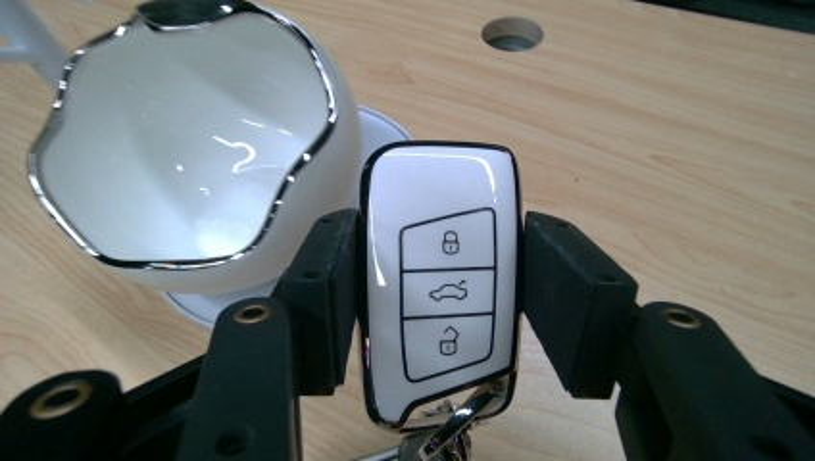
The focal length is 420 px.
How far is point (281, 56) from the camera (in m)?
0.20
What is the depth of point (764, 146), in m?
0.26
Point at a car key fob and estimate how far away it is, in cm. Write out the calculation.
Location: (439, 204)
Opposite edges: (366, 286), (514, 286)
Size in pixels = 514 − 366 = 148 px
Actual size ≈ 3.5 cm
Depth = focal length × actual size / size in pixels = 420 × 3.5 / 148 = 9.9 cm
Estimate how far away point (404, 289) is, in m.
0.10
